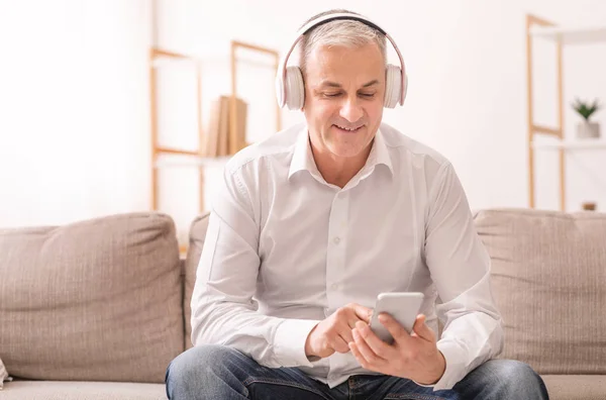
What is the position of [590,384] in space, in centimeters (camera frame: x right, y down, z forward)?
(57, 37, 172)

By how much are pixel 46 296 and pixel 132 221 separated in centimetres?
25

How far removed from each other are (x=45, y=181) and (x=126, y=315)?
2004 mm

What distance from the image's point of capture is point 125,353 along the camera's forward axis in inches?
75.4

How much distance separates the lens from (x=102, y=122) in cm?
408

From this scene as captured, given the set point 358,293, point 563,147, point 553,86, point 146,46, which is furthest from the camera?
point 146,46

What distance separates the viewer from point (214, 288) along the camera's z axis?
4.87 feet

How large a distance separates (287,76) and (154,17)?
10.3 ft

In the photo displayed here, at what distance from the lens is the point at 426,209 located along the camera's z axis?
152cm

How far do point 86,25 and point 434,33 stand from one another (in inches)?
62.8

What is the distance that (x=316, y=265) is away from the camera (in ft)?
5.05

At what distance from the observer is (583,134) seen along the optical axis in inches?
122

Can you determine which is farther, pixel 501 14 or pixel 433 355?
pixel 501 14

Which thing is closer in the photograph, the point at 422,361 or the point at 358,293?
the point at 422,361

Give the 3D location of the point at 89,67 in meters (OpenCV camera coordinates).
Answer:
(-0.99, -0.62, 4.01)

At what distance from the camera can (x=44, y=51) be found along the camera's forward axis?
378 cm

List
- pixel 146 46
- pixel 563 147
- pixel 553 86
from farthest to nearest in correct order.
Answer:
pixel 146 46, pixel 553 86, pixel 563 147

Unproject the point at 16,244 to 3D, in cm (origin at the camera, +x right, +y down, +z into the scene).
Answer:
(-67, 10, 201)

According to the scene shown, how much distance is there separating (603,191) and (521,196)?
0.33m

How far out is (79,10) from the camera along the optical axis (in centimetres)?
395

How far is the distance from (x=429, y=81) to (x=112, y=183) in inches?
61.4

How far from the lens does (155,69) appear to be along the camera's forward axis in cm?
439

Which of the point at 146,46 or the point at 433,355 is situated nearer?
the point at 433,355
